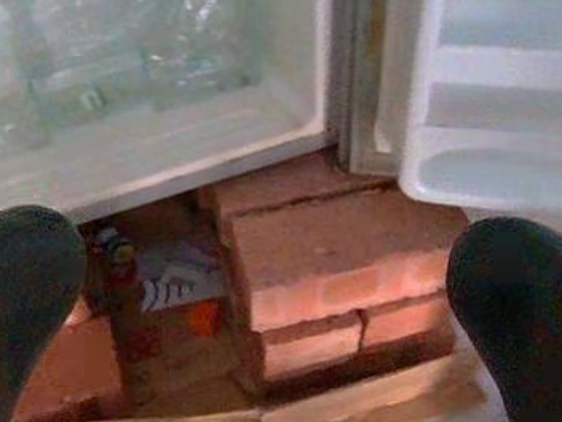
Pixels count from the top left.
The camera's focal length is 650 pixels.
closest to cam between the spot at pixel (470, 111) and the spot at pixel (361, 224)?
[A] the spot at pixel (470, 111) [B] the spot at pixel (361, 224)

[A]

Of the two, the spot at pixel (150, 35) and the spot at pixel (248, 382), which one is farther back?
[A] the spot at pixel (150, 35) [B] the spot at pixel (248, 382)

[B]

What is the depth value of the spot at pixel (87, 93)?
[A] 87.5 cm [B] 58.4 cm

[B]

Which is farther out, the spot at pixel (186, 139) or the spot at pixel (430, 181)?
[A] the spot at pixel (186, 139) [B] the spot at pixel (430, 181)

[A]

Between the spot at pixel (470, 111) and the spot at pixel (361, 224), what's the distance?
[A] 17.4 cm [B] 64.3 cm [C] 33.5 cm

[A]

